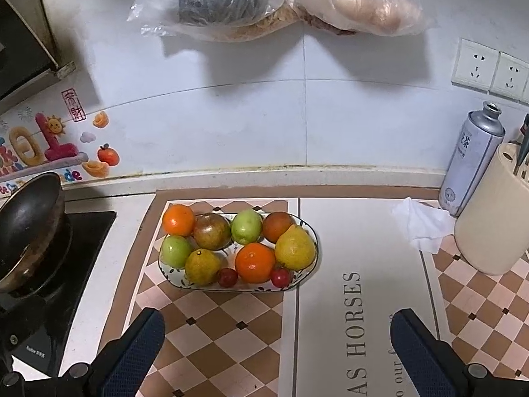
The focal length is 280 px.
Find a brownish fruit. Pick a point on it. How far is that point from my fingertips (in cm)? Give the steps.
Where the fingertips would meet: at (279, 308), depth ≈ 12.9 cm
Brownish fruit: at (211, 231), depth ≈ 45.4 cm
Ahead = object depth − fingertip depth = 45.4 − 12.9 = 32.5 cm
Right of the fingertips ≈ -10.9 cm
Down from the fingertips ≈ -3.6 cm
Total distance = √(ahead² + right² + down²) = √(32.5² + (-10.9)² + (-3.6)²) = 34.5 cm
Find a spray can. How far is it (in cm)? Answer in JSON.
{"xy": [481, 135], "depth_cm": 36.4}
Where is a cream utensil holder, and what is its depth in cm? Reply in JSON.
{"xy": [506, 212], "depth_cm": 32.8}
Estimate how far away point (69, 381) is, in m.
0.059
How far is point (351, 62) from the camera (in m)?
0.381
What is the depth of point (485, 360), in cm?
31.9
